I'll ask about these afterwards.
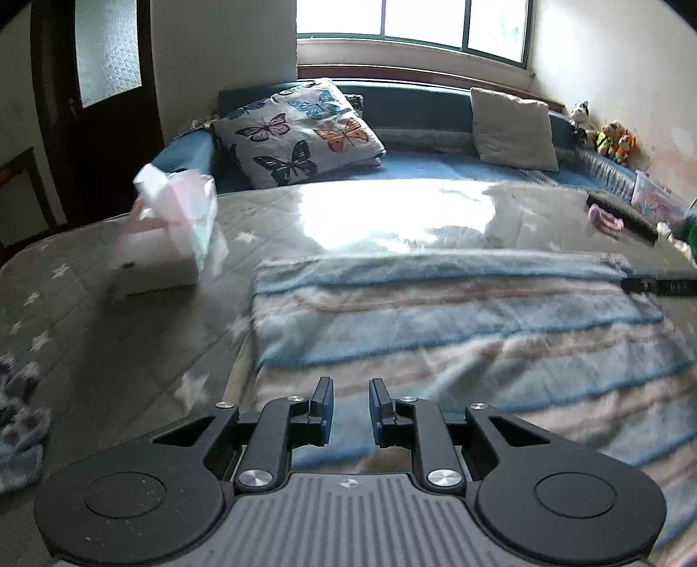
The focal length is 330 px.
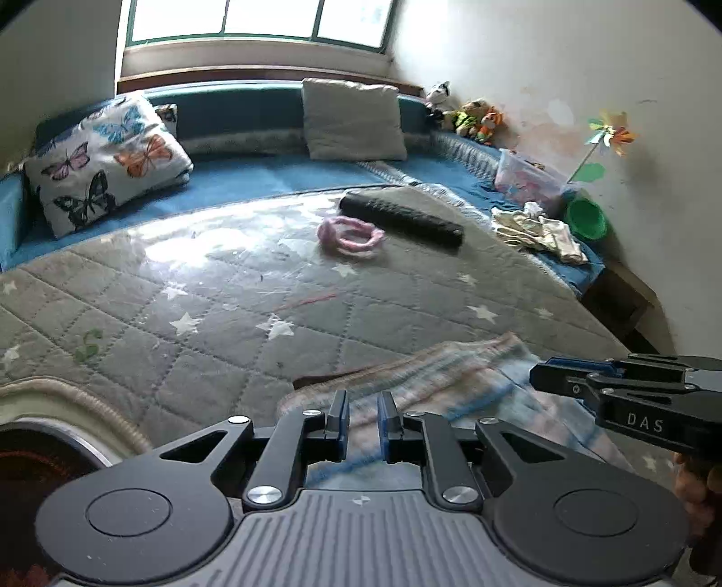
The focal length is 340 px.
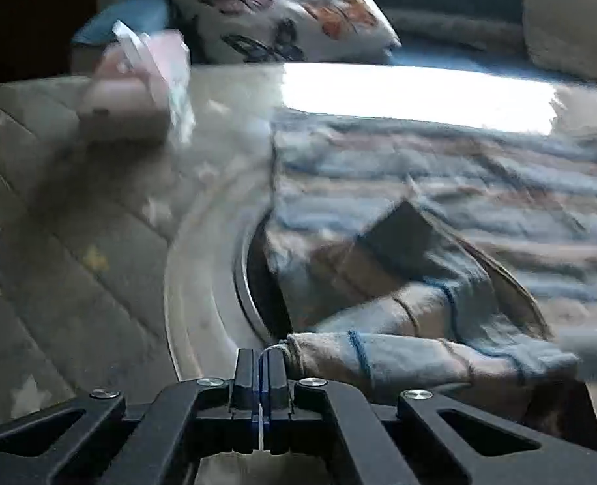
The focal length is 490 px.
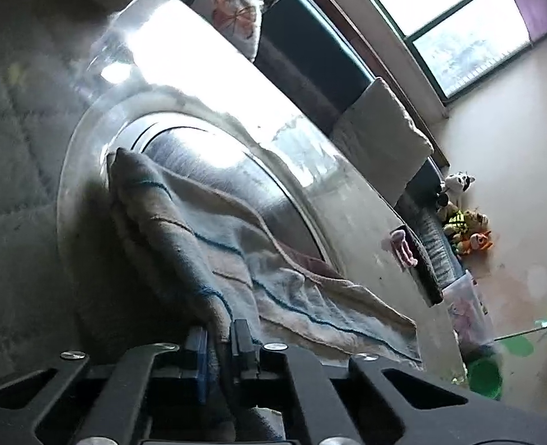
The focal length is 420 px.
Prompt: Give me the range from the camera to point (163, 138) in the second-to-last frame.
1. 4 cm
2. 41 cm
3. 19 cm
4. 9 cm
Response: 2

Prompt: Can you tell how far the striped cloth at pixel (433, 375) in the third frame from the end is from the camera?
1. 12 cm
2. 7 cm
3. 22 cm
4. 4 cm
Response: 3

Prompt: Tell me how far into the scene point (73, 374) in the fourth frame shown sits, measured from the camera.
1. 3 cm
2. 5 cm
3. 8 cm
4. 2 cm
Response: 3

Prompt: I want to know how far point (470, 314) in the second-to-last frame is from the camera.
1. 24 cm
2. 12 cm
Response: 1

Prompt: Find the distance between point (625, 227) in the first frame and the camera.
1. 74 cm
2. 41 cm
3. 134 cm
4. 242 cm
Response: 2

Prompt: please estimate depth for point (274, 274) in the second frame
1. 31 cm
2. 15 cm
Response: 1

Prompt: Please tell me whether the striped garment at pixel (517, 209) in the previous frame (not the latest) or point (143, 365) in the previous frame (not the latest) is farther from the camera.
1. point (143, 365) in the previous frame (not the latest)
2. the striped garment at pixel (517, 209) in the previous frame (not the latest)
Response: 2

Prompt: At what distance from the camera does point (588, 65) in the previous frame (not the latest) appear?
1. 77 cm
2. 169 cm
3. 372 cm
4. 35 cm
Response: 2

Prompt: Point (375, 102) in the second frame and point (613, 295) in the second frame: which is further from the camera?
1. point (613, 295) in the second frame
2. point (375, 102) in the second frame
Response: 2

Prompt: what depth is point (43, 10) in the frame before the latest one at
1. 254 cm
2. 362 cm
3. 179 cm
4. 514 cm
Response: 3

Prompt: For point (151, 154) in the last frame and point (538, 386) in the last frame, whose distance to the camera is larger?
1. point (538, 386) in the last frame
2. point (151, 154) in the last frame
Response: 1

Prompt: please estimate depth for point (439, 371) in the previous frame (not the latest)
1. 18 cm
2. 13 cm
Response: 1

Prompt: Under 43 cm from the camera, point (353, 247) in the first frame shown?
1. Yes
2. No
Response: 1

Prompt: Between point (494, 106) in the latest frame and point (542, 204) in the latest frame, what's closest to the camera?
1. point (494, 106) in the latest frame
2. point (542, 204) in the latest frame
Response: 2

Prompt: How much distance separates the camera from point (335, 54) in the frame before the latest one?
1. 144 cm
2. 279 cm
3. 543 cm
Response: 1

